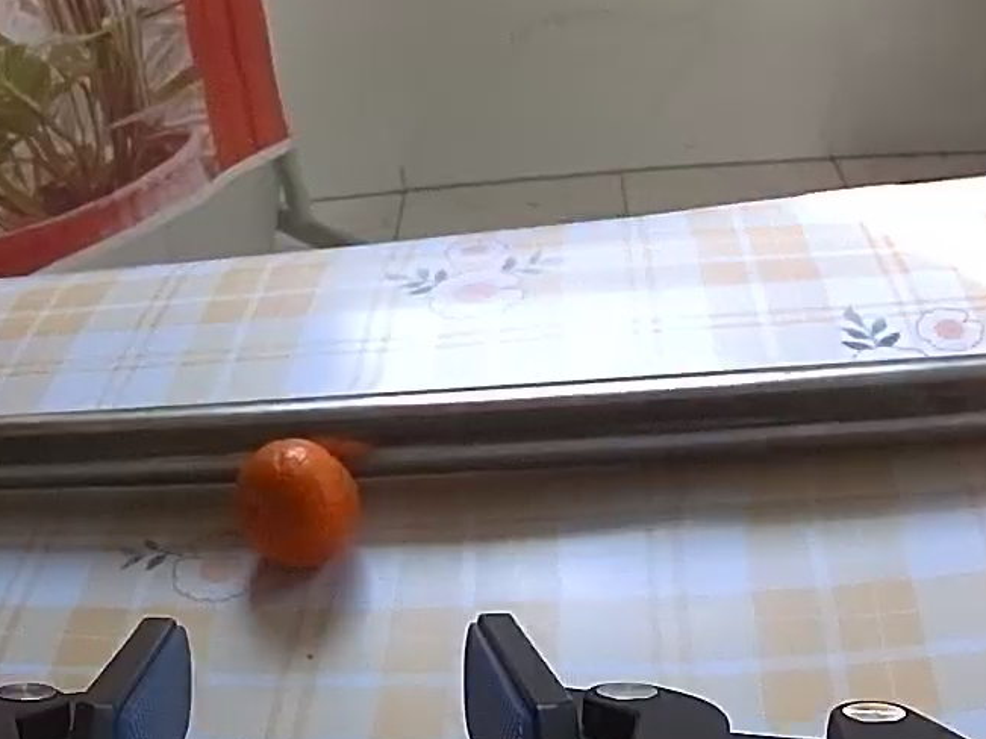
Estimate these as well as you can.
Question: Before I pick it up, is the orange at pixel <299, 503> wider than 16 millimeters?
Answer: Yes

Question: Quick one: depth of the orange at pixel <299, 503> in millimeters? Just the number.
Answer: 341

